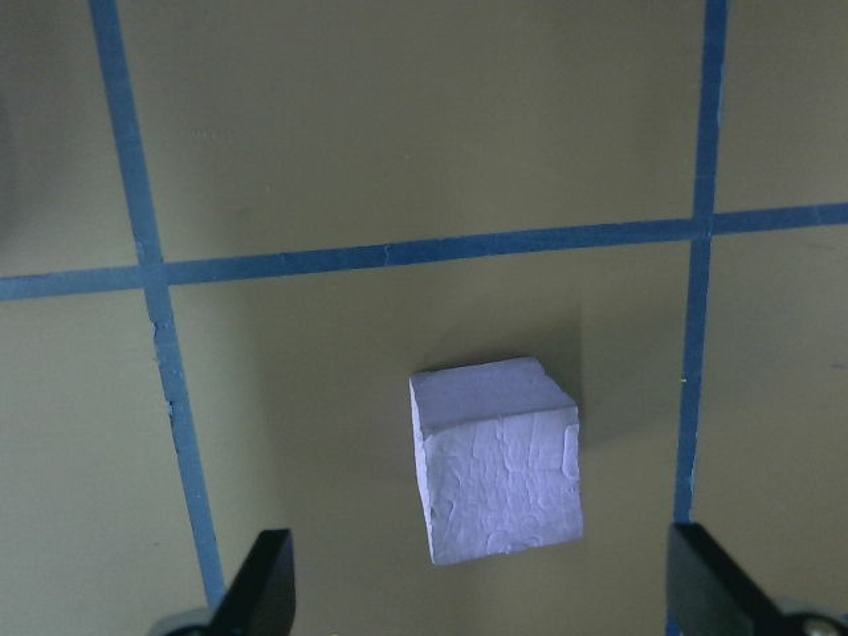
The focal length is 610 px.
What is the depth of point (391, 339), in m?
0.274
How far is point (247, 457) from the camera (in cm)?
28.3
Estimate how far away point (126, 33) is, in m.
0.230
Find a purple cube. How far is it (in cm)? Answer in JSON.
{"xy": [500, 459], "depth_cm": 23.1}
